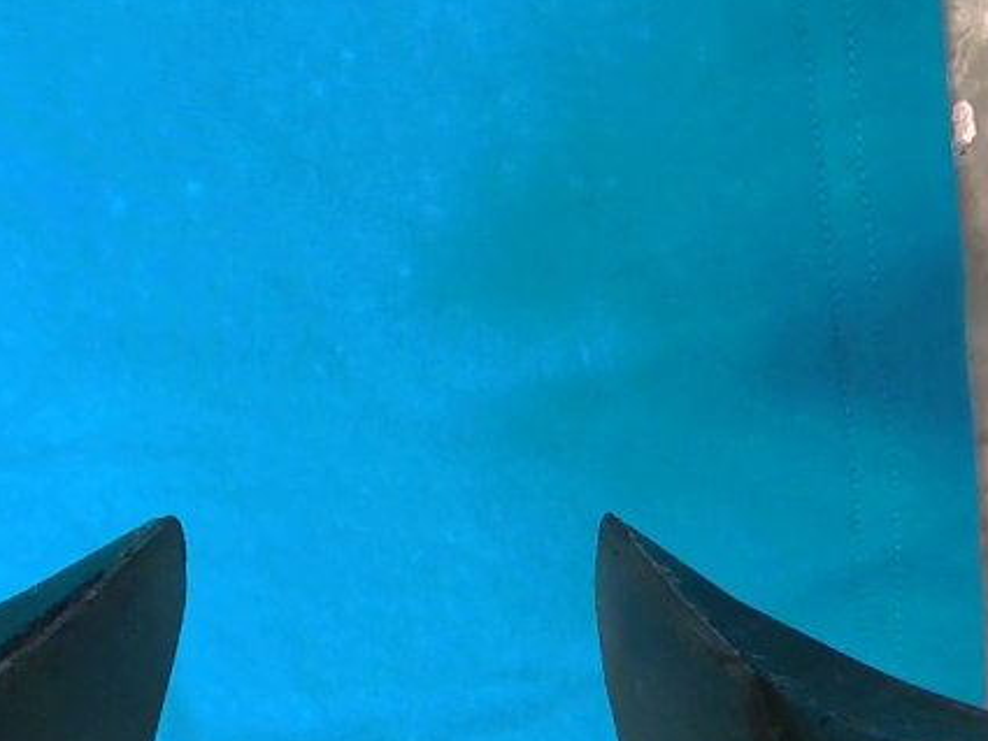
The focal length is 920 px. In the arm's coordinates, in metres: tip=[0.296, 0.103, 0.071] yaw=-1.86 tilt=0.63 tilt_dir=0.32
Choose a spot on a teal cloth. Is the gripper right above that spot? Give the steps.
Teal cloth: pixel (377, 226)
Where the gripper would land: (503, 420)
Offset right in the picture ≈ -0.029 m
Offset up in the picture ≈ 0.040 m
Picture right, in the arm's axes = (cos(yaw), sin(yaw)) = (cos(-1.86), sin(-1.86)) = (-0.285, -0.958)
Picture up, in the arm's axes = (-sin(yaw), cos(yaw)) = (0.958, -0.285)
Move = offset right × picture right + offset up × picture up = -0.029 × (-0.285, -0.958) + 0.040 × (0.958, -0.285) = (0.047, 0.016) m
Target = tip + move = (0.296, 0.103) + (0.047, 0.016) = (0.343, 0.119) m
Distance to move = √(0.047² + 0.016²) = 0.050 m
Lined up (within 0.02 m)? 0.050 ≥ 0.02, so no
